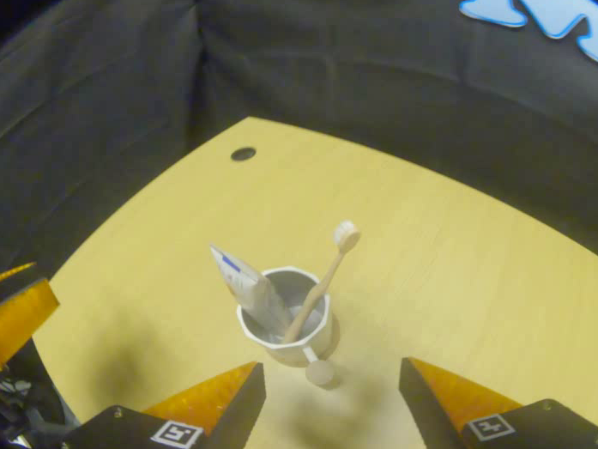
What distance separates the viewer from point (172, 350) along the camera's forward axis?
0.500 meters

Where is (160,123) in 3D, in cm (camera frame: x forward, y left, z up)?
(111.0, 66.0, 55.5)

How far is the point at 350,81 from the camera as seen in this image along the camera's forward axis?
773 mm

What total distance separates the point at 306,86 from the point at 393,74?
30.4 cm

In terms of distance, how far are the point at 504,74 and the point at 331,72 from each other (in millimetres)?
538

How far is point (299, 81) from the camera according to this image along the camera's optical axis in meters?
0.855

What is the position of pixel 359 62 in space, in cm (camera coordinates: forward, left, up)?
(71.0, -17.0, 58.4)

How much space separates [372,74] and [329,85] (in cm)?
15.8

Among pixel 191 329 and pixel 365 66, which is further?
pixel 365 66

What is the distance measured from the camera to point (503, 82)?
0.519 meters

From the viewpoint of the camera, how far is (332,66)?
29.83 inches

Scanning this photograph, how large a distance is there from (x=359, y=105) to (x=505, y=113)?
0.473 metres

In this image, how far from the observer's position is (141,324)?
0.549m

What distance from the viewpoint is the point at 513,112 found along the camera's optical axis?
1.824ft

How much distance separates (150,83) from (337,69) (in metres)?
0.811

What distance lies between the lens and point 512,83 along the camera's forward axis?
501mm

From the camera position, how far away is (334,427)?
36.0cm

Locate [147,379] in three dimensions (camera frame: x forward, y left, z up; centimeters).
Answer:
(45.6, 35.7, -37.6)

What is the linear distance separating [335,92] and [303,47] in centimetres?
21.9
